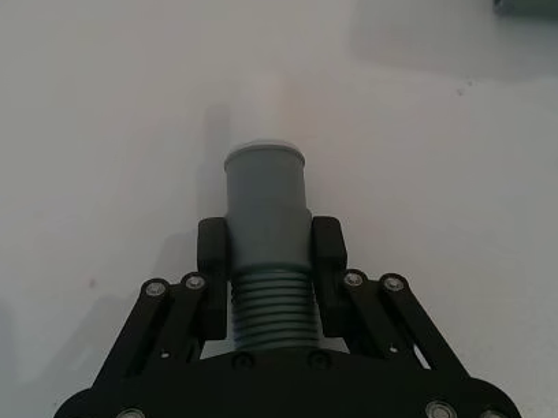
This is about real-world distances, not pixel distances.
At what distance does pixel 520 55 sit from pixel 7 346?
216mm

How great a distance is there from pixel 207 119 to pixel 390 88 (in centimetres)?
7.1

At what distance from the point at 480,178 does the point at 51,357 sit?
0.16 metres

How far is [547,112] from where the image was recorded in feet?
0.68

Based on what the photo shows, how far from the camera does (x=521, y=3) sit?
21.7cm

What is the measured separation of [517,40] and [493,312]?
0.11 meters

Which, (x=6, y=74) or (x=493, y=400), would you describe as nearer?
(x=493, y=400)

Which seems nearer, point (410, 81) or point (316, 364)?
point (316, 364)

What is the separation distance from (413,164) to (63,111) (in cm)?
13.2

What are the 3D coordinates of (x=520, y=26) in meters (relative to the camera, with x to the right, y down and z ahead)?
(0.100, -0.076, 0.223)

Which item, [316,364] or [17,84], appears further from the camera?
[17,84]

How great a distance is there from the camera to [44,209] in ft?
0.60

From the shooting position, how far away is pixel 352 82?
20.4 cm

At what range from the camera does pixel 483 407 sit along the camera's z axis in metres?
0.11

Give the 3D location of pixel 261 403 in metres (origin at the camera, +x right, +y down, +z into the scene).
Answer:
(-0.003, 0.037, 0.106)

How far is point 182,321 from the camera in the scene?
14.0 centimetres

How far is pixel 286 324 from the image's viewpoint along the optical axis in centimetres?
15.1

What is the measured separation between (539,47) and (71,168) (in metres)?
0.19

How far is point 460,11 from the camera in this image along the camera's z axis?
0.730 feet

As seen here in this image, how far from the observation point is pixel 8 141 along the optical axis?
0.19m

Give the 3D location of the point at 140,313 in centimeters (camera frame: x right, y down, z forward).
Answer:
(-3.6, 2.7, 14.1)
